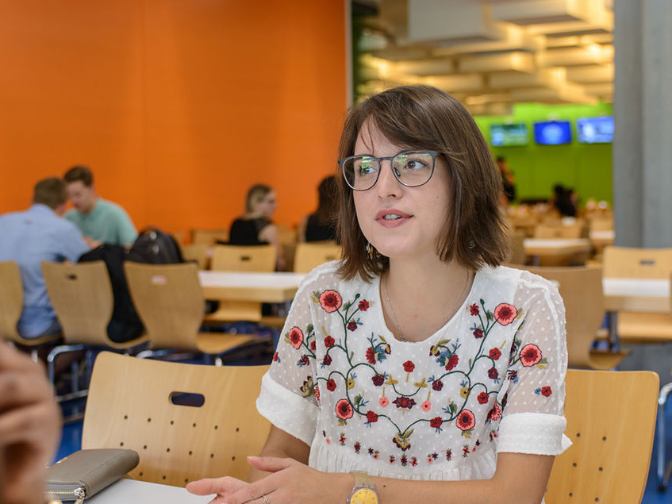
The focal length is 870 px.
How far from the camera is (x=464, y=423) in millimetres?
1516

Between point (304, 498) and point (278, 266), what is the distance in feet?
16.1

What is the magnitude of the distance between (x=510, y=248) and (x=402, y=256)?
0.71 feet

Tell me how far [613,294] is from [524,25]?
24.2 feet

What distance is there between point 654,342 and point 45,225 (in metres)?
3.24

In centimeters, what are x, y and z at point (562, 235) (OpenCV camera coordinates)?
(231, -17, 900)

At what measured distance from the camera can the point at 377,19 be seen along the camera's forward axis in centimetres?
1217

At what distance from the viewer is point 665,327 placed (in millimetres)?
4521

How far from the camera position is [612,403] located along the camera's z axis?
171 cm

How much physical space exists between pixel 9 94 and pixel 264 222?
2.45 metres

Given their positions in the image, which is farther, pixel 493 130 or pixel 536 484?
pixel 493 130

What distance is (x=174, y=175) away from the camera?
882cm

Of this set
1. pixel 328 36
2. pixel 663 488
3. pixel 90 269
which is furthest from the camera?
pixel 328 36

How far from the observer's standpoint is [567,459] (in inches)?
67.2

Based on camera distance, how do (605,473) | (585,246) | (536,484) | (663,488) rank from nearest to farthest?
(536,484), (605,473), (663,488), (585,246)

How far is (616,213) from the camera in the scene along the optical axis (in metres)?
5.62

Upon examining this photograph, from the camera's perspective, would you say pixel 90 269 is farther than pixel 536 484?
Yes

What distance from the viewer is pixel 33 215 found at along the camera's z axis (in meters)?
4.82

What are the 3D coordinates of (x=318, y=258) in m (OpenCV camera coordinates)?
(-0.11, 0.04, 5.31)

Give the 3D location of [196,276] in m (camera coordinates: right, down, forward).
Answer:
(-0.66, 0.12, 4.08)

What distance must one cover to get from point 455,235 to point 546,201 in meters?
20.7

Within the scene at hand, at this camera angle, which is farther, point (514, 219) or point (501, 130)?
point (501, 130)

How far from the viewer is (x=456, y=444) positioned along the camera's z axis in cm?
152
